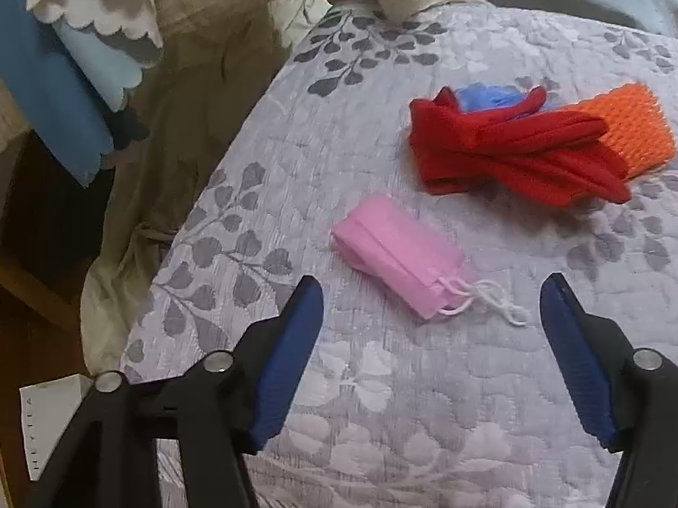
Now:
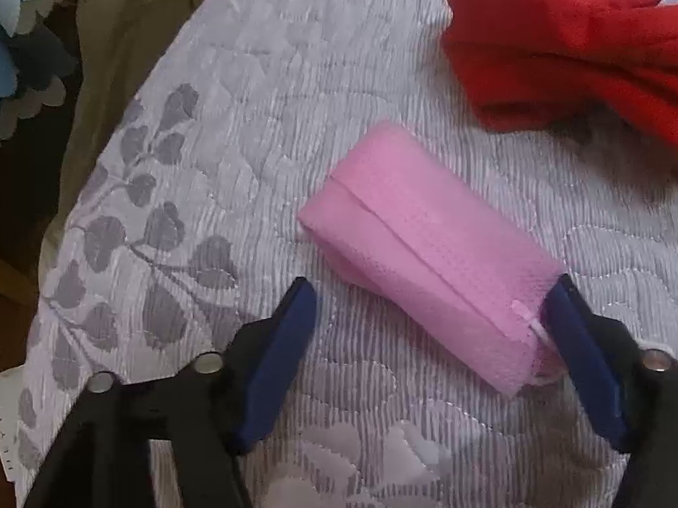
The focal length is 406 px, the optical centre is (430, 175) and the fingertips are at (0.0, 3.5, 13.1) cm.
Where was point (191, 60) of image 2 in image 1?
[257, 147]
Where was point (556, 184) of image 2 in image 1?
[469, 222]
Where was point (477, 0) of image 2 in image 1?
[421, 120]
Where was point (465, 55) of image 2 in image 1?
[420, 150]
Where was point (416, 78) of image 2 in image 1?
[394, 163]
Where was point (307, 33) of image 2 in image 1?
[330, 133]
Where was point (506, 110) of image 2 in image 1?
[440, 182]
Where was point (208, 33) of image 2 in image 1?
[266, 129]
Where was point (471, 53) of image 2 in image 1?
[423, 149]
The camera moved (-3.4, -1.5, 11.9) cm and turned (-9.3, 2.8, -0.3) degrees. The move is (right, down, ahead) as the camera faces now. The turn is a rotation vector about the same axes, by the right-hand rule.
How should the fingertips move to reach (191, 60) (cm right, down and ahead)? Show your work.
In image 1: (257, 147)
Lens distortion: too large to triangulate
Depth: about 17.4 cm
Right of the camera: about -12.2 cm
Down from the camera: about -5.9 cm
From the fingertips = (right, down, depth) - fingertips = (-12.2, -5.9, 17.4) - (0.0, 3.5, 13.1) = (-12.2, -9.4, 4.3) cm
If I closed now, would that point be between the fingertips? no
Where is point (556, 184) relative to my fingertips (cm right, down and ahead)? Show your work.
In image 1: (469, 222)
Lens distortion: small
Corrected for the turn = (469, 222) rotated by (9.3, -2.8, 0.3) degrees = (449, 156)
Shift in x = 449 - 556 = -107 px
Pixels from centre = 449 - 430 = 19 px
Depth = (focal length * move right - pixels from centre * move ahead) / shift = (406 * (-3.4) - 19 * 11.9) / (-107) = (-1380.4 - 226.1) / (-107) = -1606.5 / (-107) = 15.0 cm
Right of the camera = (x - centre x) * depth / focal length = (556 - 430) * 15.0 / 406 = 4.7 cm
Down from the camera = (y - centre y) * depth / focal length = (184 - 175) * 15.0 / 406 = 0.3 cm
From the fingertips = (right, down, depth) - fingertips = (4.7, 0.3, 15.0) - (0.0, 3.5, 13.1) = (4.7, -3.2, 1.9) cm
If I closed now, would that point be between the fingertips? no
